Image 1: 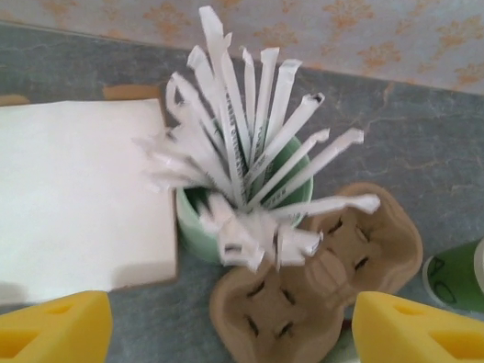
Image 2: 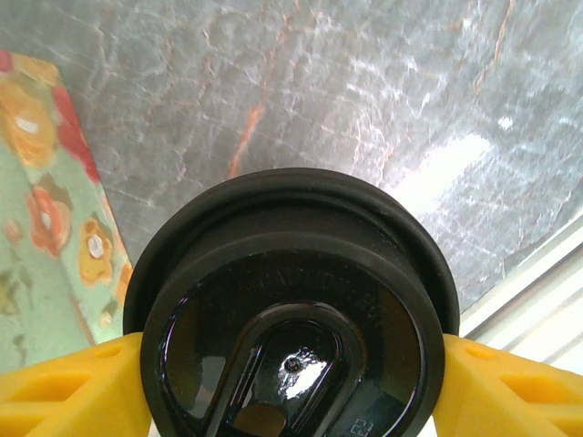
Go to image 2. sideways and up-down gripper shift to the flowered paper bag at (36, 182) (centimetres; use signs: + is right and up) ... (-11.5, 1.7)
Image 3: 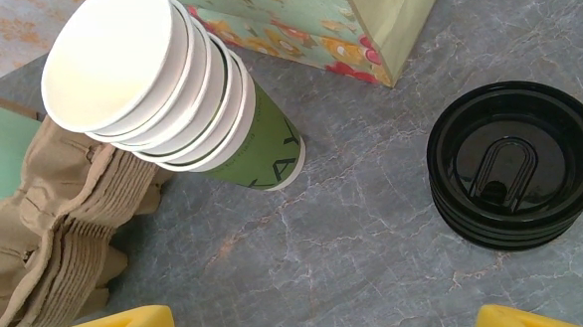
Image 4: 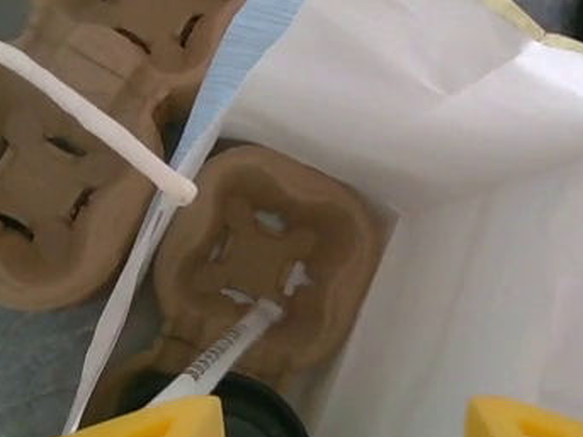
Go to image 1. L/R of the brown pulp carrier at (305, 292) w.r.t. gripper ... right
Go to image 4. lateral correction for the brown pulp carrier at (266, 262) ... left
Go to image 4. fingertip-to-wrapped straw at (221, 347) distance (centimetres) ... 23.8
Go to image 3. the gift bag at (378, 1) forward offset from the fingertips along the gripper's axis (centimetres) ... 20.4
